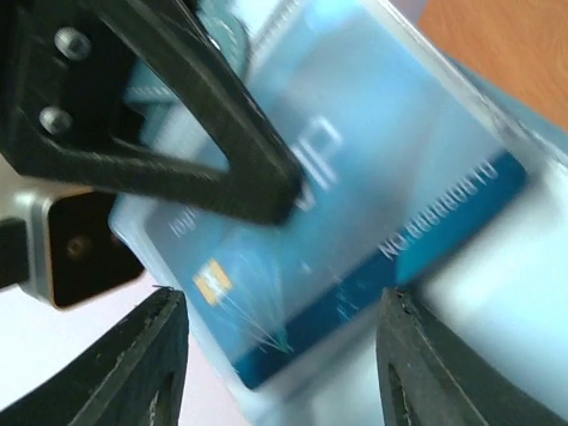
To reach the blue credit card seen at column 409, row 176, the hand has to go right.
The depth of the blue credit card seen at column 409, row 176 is three inches.
